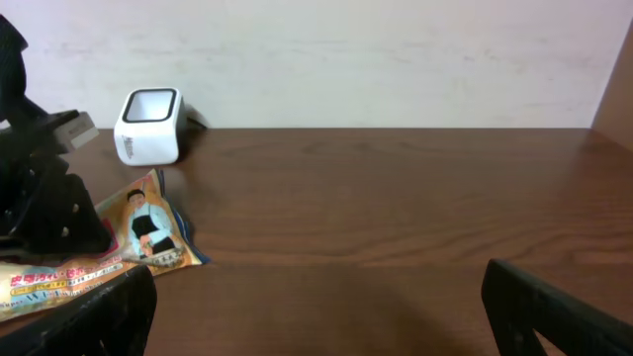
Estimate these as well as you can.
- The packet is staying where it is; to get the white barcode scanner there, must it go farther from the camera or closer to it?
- closer
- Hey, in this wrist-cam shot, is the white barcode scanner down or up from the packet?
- up
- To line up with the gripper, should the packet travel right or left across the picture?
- right
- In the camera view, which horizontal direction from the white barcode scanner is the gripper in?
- right
